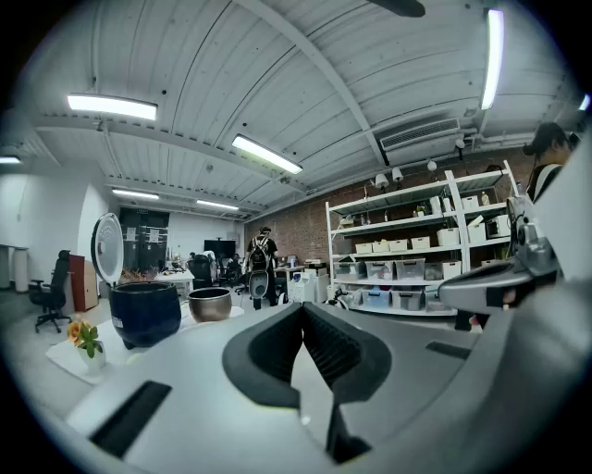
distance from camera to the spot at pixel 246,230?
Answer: 5.6 meters
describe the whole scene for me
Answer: a grey gripper with dark ridged fingers fills the bottom of the view, and to its left a white table holds a dark pot with its lid up, a shiny brownish bowl and a small vase of orange flowers. behind it, white shelves stacked with bins stand by a brick wall, with a person standing further back and another partly visible at the right. there are also desks and office chairs under a pale ribbed ceiling with long lights.
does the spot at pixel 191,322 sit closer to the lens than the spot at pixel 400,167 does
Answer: yes
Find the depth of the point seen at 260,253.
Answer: 2.3 meters
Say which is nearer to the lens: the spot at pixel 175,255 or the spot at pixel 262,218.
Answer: the spot at pixel 175,255
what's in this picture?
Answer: a fisheye view of a workshop or office-like room, with a gripper up close, a table with pots and a small plant, and shelves full of bins behind.
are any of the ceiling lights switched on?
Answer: yes, several long ceiling lights are glowing.
